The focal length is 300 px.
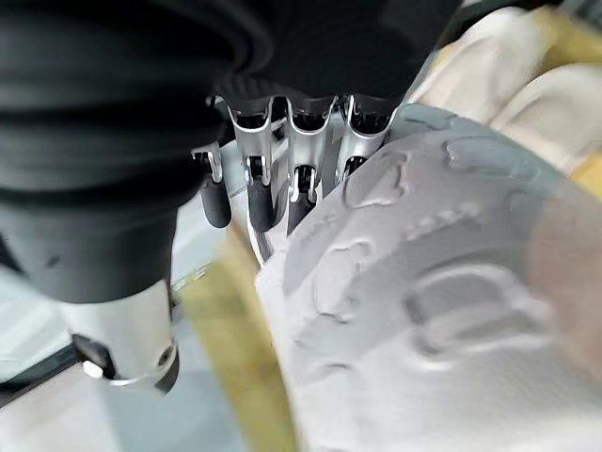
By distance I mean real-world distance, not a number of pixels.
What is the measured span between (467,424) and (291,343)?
0.046 metres

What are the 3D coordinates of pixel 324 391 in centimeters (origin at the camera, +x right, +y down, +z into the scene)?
(1.0, 4.0, 8.0)

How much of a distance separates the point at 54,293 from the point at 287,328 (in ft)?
0.195

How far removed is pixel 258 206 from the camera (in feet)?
0.515

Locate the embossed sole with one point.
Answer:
[424, 310]

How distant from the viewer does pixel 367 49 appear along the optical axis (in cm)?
6.3

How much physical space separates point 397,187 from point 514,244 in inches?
1.24

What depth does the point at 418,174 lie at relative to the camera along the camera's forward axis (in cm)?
8.5

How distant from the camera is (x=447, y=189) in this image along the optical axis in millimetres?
78

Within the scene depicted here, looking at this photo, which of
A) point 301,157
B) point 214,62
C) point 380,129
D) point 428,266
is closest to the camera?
point 214,62

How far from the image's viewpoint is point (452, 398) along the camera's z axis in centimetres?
6.2

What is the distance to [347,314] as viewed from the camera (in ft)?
0.261

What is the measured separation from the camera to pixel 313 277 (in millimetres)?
91

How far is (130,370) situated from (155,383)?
0.035 feet

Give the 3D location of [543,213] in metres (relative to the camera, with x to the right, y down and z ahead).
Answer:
(0.058, -0.006, 0.067)

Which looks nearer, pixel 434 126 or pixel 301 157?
pixel 434 126

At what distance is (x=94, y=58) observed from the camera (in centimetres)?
4.0

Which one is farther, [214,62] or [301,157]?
[301,157]
